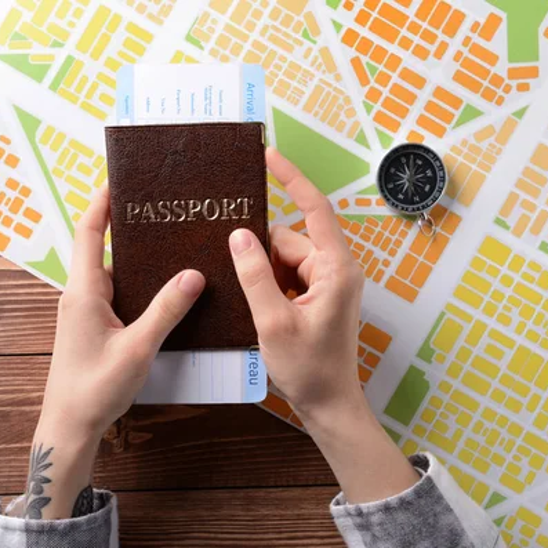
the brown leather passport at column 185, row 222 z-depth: 0.626 metres.
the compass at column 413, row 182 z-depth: 0.687 metres.
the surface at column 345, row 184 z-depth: 0.694 metres.
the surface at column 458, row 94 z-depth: 0.695 metres.
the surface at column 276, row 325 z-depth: 0.597 metres.
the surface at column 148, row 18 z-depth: 0.696 metres.
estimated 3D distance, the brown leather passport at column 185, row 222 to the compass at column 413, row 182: 0.160 metres.
